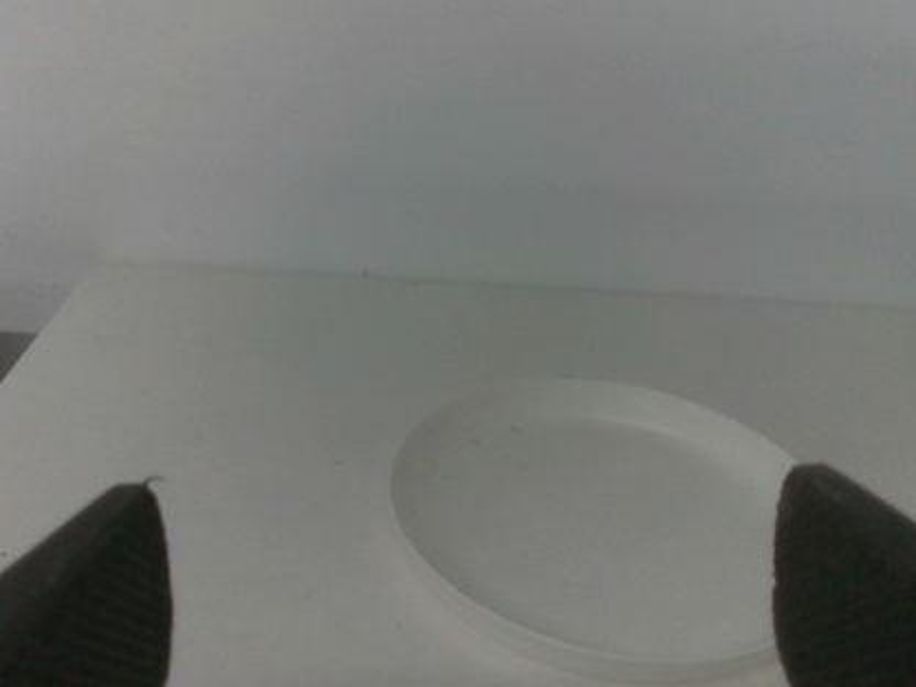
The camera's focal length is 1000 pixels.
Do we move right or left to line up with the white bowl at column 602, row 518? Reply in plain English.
The lateral correction needed for the white bowl at column 602, row 518 is to the right.

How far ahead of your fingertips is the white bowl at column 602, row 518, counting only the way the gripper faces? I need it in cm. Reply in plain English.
Along where the gripper points, the separation between its tips and the white bowl at column 602, row 518 is 27.1 centimetres.

